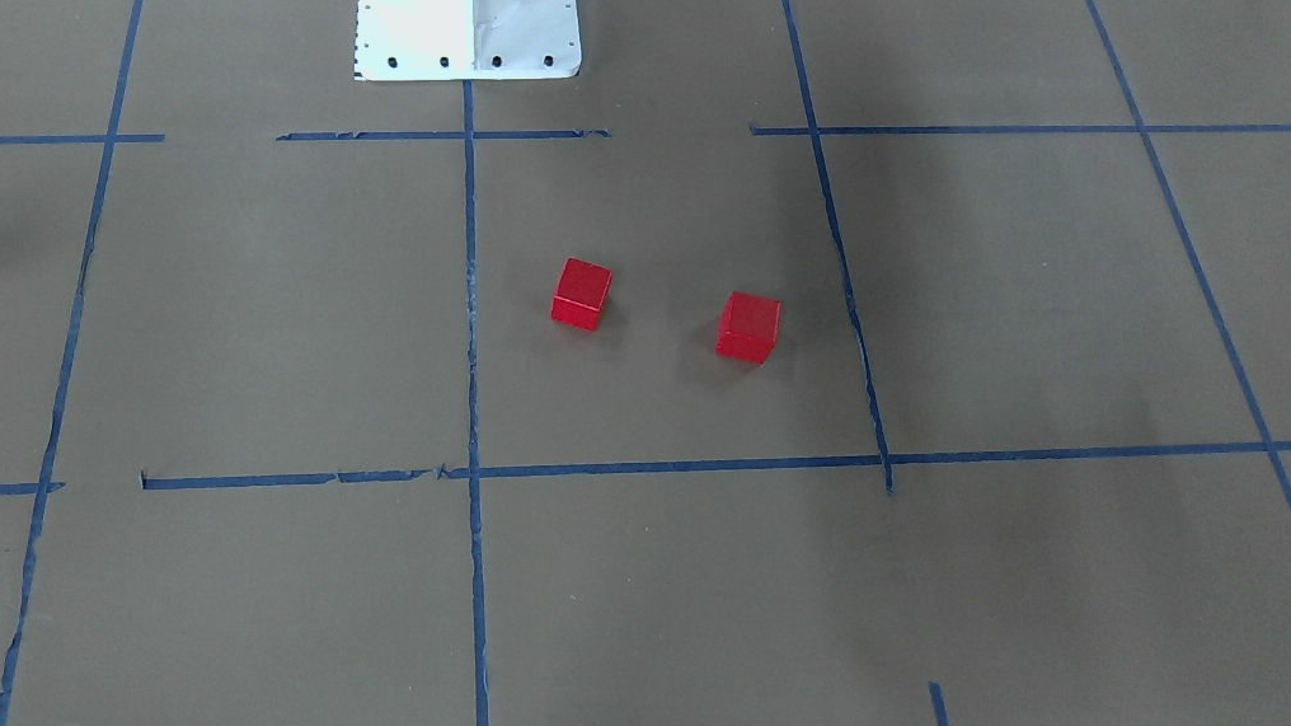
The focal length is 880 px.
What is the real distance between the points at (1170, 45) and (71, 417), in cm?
135.0
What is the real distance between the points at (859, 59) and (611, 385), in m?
0.545
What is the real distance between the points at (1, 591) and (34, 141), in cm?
49.4
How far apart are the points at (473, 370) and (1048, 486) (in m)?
0.572
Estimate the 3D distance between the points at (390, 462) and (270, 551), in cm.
13.5
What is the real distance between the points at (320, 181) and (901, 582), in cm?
71.8
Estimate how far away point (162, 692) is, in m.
0.746
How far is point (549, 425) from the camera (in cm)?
85.4
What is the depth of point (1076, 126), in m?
1.044
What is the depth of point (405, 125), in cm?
100.4
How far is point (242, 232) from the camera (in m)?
0.930
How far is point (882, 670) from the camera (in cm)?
77.6
